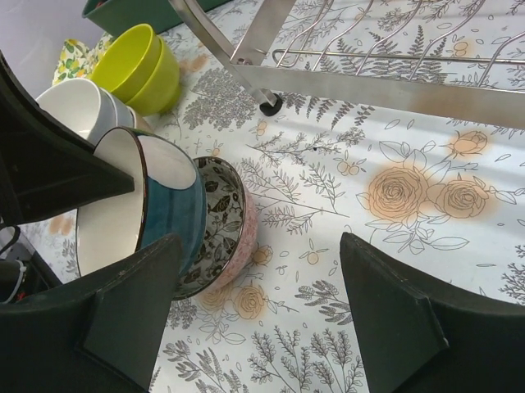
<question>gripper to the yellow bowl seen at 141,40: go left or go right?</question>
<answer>left</answer>
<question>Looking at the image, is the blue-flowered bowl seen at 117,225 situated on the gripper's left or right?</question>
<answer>left</answer>
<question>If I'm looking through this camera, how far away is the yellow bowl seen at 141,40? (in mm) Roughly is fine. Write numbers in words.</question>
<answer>four hundred thirteen millimetres</answer>
